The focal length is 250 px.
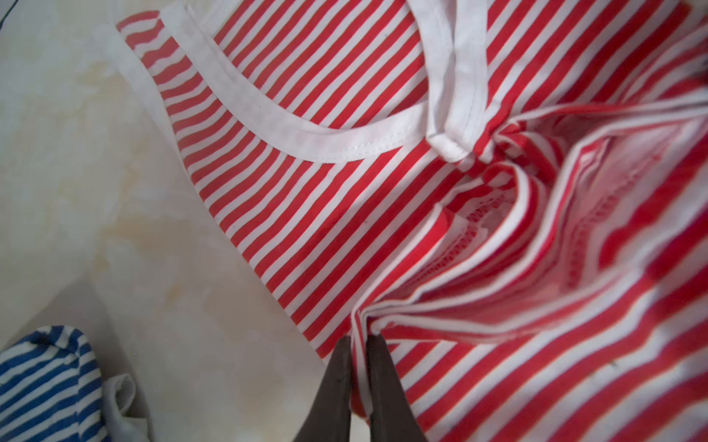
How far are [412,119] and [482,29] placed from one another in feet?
0.151

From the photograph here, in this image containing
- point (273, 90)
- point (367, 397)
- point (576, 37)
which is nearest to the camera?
point (367, 397)

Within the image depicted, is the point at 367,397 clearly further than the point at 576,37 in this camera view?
No

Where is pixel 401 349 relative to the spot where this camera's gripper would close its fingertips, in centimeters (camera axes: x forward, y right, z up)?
(1.5, 2.1, -0.5)

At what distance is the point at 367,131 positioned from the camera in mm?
119

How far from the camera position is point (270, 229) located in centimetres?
12.9

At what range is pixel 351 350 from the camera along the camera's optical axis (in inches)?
3.40

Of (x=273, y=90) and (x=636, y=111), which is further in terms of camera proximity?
(x=273, y=90)

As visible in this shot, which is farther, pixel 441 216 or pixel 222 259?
pixel 222 259

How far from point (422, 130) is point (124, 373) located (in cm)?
21.8

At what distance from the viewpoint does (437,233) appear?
0.102 m

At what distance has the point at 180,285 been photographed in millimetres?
145

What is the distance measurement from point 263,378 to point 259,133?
0.123 m

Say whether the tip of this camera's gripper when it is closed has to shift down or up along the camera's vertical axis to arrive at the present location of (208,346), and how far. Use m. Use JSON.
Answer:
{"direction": "down", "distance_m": 0.019}

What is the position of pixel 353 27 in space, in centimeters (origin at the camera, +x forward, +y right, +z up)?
(12.4, -0.1, 8.7)

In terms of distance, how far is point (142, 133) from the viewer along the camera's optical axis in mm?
154

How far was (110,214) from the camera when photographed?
0.519 ft

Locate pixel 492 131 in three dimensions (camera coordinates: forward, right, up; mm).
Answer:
(105, 57, 32)

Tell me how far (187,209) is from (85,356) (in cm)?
9.0

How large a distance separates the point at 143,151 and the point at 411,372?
0.629 ft

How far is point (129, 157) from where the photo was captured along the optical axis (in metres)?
0.156

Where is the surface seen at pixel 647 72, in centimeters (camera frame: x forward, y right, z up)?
(9.2, 10.9, 4.9)

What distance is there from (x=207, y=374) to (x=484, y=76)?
0.200 meters

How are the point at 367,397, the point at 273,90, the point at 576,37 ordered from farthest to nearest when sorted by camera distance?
the point at 273,90, the point at 576,37, the point at 367,397

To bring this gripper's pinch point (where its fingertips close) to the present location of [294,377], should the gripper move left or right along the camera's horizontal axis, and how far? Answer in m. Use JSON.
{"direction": "left", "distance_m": 0.031}

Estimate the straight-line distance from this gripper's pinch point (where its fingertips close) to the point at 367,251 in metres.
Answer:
0.042

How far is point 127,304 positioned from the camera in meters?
0.153
